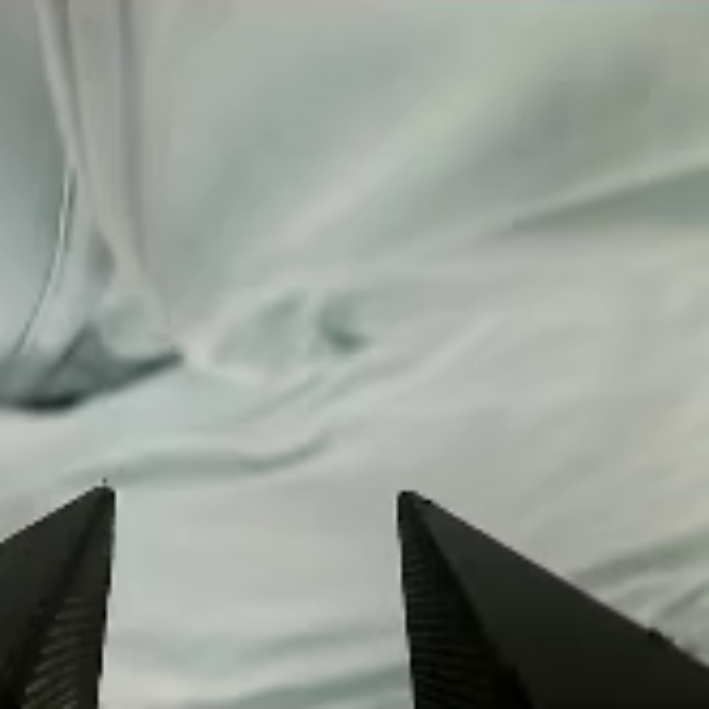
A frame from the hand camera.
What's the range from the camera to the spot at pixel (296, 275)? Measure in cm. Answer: Approx. 21.8 centimetres.
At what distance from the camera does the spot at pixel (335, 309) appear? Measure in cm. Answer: Approx. 22.9 centimetres.
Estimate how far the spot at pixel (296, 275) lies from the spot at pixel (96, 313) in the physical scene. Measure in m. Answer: Approx. 0.043 metres.
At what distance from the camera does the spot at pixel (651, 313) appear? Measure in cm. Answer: Approx. 26.2 centimetres.
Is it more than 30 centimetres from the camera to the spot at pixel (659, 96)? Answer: Nope.
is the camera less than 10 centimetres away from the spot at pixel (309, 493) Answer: Nope.
